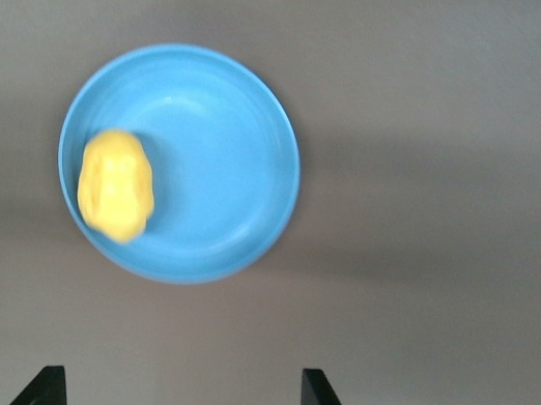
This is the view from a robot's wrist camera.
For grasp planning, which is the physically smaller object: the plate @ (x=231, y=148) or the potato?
potato

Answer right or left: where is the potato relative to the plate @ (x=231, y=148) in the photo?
left

